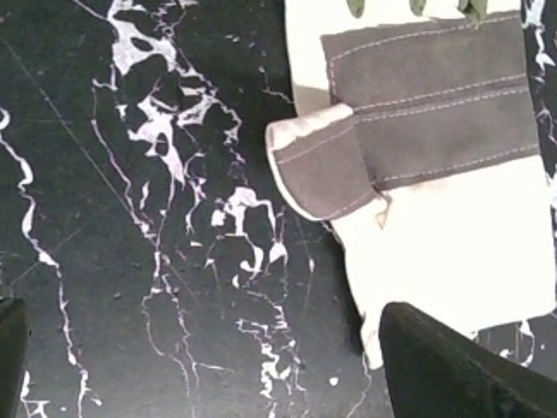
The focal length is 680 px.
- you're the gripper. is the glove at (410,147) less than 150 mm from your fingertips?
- no
